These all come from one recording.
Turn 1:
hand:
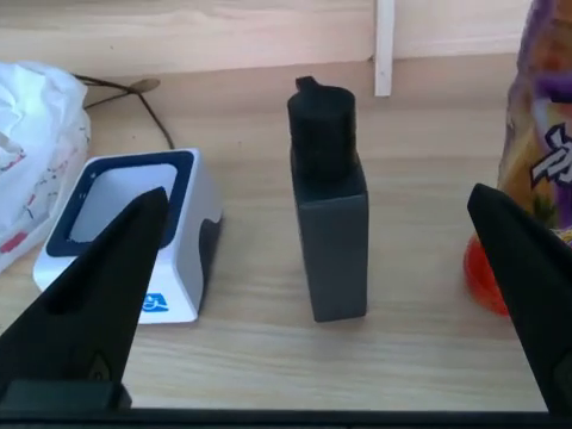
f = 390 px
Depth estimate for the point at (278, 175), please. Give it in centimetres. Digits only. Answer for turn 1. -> 36.7
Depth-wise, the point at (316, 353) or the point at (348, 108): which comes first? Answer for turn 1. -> point at (348, 108)
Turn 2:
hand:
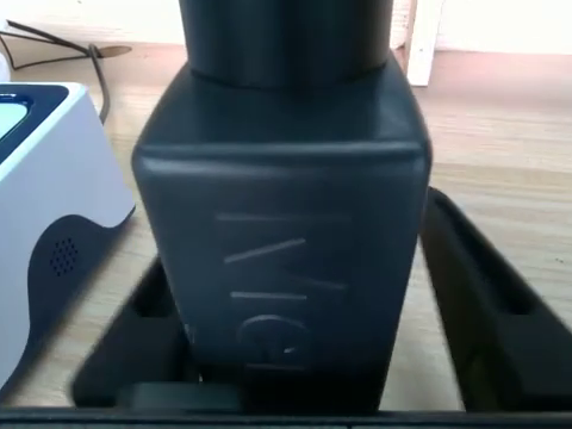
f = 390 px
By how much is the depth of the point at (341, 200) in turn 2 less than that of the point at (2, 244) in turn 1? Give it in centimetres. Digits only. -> 26.7
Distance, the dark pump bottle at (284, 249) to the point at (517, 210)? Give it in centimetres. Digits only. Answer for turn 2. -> 17.4
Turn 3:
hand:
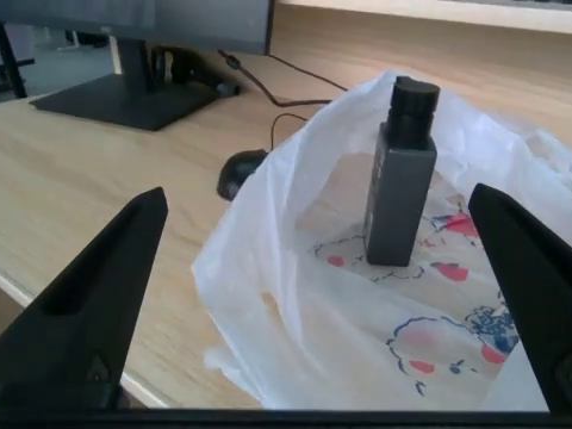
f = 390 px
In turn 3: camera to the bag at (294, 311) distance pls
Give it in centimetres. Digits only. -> 21.3
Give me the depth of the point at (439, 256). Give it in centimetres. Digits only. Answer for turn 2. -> 10.3
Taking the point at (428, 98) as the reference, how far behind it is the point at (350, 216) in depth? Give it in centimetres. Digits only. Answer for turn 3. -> 11.3
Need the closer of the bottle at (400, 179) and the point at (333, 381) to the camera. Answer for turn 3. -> point at (333, 381)
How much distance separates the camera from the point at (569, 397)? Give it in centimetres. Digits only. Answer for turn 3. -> 7.6
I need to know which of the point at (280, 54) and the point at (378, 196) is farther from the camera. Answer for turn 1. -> point at (280, 54)
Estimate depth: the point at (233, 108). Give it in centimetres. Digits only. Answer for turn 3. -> 62.6
